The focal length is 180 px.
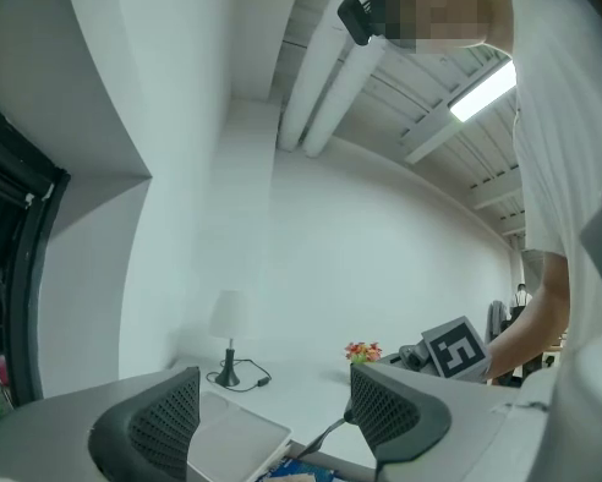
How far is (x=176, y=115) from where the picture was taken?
41.3 cm

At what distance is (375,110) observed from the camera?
1.647 metres

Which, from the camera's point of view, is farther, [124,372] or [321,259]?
[321,259]

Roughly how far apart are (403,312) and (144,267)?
1.719m

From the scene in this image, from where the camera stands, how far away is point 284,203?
1.361 metres

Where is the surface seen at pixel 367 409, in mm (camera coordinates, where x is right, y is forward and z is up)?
(33, 60, -71)

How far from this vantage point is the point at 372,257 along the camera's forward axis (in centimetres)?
146.2

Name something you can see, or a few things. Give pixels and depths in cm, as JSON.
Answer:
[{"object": "flower pot", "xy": [365, 351], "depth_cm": 70.7}]

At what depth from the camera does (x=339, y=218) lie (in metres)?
1.474

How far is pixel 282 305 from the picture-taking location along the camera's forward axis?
111.1 cm

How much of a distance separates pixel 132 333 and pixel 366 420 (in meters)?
0.504

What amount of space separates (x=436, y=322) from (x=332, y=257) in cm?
127.0

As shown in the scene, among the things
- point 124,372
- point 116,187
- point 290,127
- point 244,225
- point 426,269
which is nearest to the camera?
point 124,372

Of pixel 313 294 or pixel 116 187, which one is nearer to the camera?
pixel 116 187

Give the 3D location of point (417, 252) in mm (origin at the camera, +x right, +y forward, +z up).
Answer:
(1119, 1669, -82)

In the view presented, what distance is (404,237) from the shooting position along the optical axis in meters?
1.659

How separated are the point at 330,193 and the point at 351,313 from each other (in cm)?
94.4

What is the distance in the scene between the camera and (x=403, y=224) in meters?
1.706
